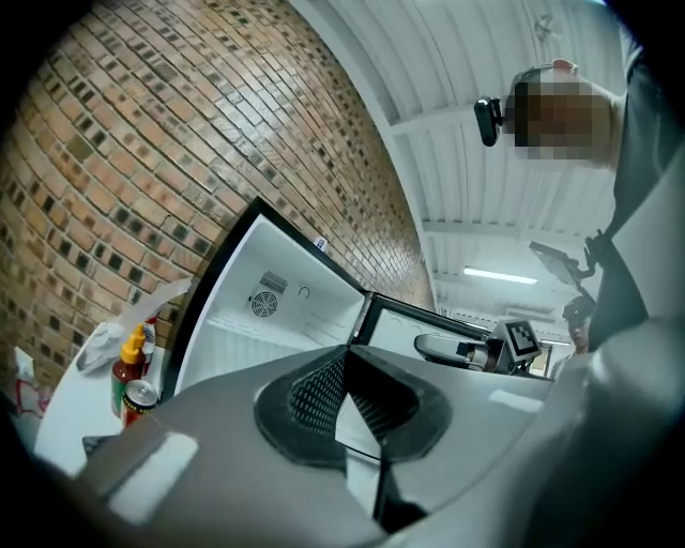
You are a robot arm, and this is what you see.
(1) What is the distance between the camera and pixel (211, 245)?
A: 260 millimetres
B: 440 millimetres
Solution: B
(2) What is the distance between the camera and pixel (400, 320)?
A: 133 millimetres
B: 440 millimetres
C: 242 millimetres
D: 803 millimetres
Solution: B
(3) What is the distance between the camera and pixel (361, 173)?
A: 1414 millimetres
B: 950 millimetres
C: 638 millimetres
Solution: B
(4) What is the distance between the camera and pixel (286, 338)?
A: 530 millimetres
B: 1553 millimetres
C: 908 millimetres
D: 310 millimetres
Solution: A
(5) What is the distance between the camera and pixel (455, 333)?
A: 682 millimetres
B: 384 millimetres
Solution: B
